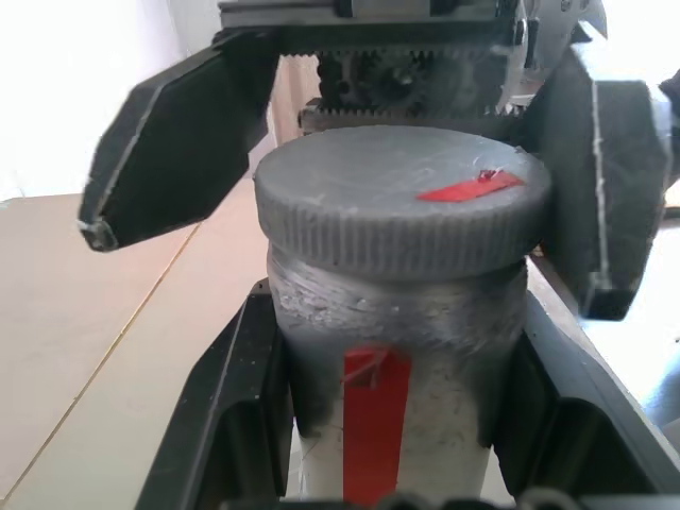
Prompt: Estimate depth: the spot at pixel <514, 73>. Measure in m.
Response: Approximately 0.087 metres

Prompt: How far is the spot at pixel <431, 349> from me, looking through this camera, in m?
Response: Approximately 0.059 metres

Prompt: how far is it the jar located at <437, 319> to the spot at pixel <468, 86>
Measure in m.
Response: Approximately 0.059 metres

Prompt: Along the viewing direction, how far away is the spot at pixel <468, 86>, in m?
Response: Approximately 0.092 metres

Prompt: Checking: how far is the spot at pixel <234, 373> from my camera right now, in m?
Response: Approximately 0.060 metres

